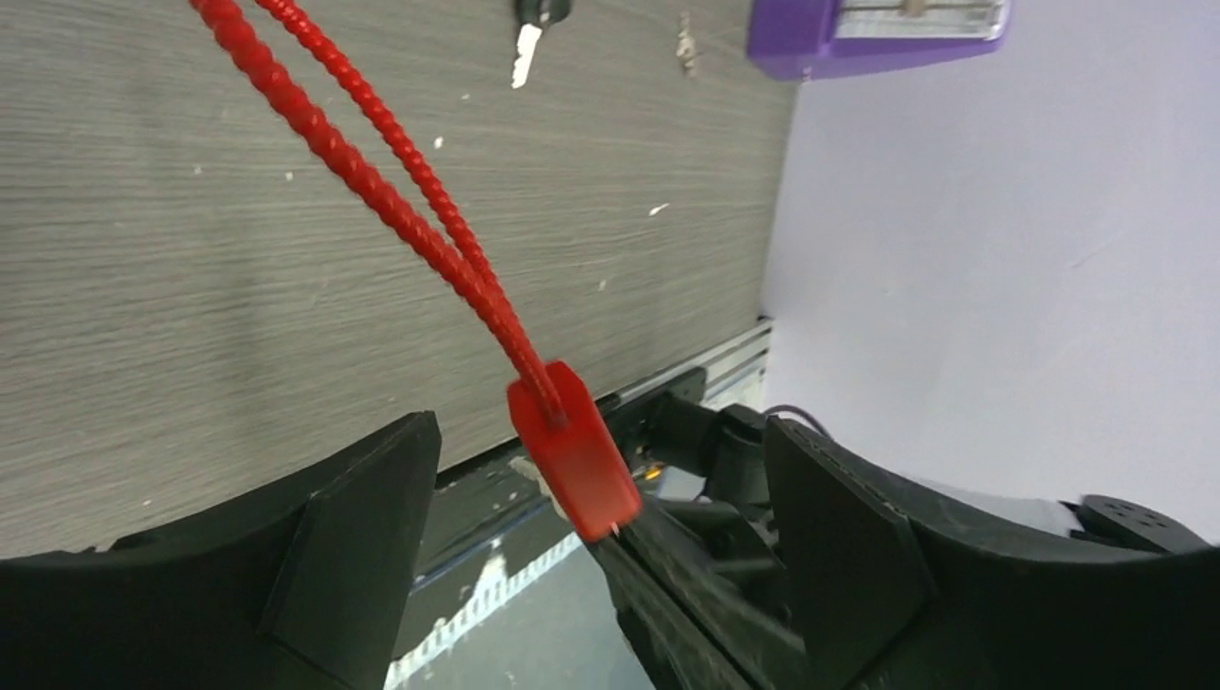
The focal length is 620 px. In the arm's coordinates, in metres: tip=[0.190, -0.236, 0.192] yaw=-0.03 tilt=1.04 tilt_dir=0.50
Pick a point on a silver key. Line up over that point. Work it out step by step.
Silver key: pixel (531, 32)
Going straight down, the gripper lands at: (213, 285)
Offset right in the image: about 0.188 m
Offset up in the image: about 0.097 m
Image right, in the arm's axes = (cos(yaw), sin(yaw)) = (cos(-0.03), sin(-0.03)) = (1.000, -0.030)
Image up, in the arm's axes = (-sin(yaw), cos(yaw)) = (0.030, 1.000)
Move = offset right * image right + offset up * image up = 0.188 * (1.000, -0.030) + 0.097 * (0.030, 1.000) = (0.191, 0.091) m
Goal = tip + move = (0.190, -0.236) + (0.191, 0.091) = (0.381, -0.145) m
Distance to move = sqrt(0.191^2 + 0.091^2) = 0.212 m
Lined up before moving (within 0.02 m)? 0.212 >= 0.02, so no
